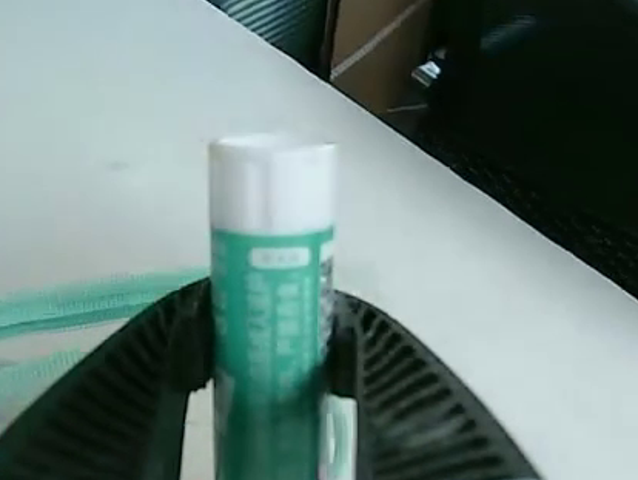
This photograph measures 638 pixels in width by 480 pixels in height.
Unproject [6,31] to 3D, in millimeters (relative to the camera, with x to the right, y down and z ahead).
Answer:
(-257, -171, 556)

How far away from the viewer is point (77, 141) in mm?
510

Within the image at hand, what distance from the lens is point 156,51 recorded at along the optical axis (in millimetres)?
582

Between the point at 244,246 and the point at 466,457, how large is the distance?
5.0cm

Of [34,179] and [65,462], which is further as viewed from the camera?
[34,179]

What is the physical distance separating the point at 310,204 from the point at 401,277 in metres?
0.39

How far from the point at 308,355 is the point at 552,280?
445 mm

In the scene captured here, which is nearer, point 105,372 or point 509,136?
point 105,372

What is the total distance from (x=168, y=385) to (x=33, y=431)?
0.068 ft

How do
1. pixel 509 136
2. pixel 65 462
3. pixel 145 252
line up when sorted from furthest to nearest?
pixel 509 136
pixel 145 252
pixel 65 462

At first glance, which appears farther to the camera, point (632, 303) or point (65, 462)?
point (632, 303)

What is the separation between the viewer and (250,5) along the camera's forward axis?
3.884 feet

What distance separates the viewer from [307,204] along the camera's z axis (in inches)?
4.74

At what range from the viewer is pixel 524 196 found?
0.72 metres

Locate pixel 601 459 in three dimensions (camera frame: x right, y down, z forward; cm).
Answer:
(17.8, 13.8, 45.9)

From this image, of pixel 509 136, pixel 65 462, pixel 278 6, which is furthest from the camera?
pixel 278 6

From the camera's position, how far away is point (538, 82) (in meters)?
0.63

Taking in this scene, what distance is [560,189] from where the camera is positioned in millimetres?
690

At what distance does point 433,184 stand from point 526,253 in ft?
0.29

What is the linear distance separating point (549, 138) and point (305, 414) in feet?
1.95

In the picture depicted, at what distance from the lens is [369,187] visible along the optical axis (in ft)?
1.80

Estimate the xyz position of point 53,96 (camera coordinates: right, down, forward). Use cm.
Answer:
(-20.7, -11.2, 52.9)

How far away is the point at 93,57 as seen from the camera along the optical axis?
56.2cm
